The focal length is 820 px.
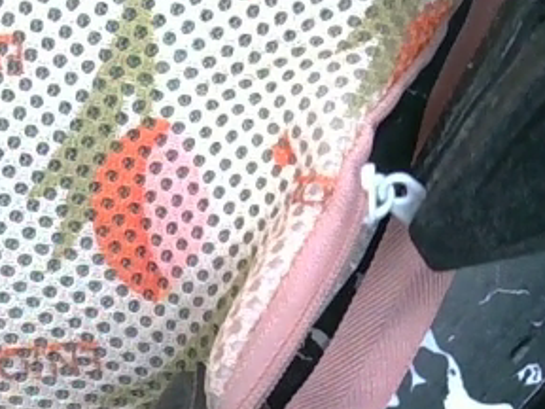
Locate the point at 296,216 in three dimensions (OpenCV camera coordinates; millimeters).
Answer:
(4, 2, 135)

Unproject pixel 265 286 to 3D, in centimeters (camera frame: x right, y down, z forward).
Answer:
(-0.1, 1.3, 13.1)

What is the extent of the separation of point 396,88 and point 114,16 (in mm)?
48

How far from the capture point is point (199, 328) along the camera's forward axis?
0.140m

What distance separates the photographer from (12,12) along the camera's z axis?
0.136m

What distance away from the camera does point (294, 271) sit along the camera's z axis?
0.130 m

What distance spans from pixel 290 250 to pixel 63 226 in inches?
1.51

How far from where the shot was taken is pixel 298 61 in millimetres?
141

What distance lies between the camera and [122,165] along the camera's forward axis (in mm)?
137

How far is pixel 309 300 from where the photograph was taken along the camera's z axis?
13.0 cm

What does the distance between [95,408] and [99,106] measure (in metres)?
0.052

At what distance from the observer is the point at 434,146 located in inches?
5.59

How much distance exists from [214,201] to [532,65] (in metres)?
0.054

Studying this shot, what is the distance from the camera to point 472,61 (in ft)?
0.456

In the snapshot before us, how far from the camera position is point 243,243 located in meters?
0.140

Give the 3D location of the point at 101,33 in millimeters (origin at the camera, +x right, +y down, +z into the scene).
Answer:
(-28, -28, 138)

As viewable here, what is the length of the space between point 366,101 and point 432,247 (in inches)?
1.06

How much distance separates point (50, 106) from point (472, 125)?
2.68 inches
